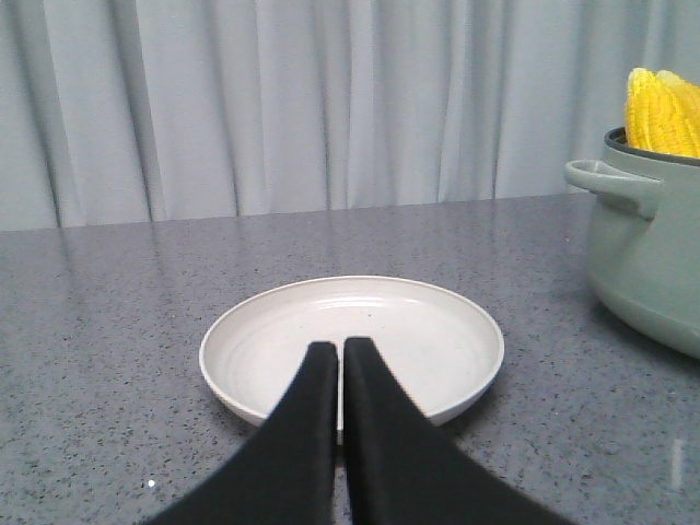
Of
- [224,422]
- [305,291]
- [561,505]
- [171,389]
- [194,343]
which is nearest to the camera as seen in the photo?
[561,505]

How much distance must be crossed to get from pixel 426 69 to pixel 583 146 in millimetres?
262

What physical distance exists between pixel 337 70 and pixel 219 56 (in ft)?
0.514

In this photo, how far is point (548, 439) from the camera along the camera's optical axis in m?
0.298

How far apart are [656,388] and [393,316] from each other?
0.179 m

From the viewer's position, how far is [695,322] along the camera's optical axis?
0.325 meters

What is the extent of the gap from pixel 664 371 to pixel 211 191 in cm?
57.9

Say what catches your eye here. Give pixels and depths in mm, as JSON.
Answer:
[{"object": "white plate", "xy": [439, 339], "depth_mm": 386}]

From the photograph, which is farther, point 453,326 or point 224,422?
point 453,326

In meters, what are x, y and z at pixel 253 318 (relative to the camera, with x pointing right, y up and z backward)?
(-0.062, -0.060, -0.413)

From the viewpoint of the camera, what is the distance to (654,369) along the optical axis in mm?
355

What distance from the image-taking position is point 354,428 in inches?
3.56

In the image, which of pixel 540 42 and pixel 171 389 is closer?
pixel 171 389

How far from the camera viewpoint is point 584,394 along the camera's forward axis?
1.094ft

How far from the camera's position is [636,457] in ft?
0.920

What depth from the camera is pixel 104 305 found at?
1.642ft

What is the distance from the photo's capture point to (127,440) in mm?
316

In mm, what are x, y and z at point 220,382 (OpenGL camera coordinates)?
(-70, -87, -333)
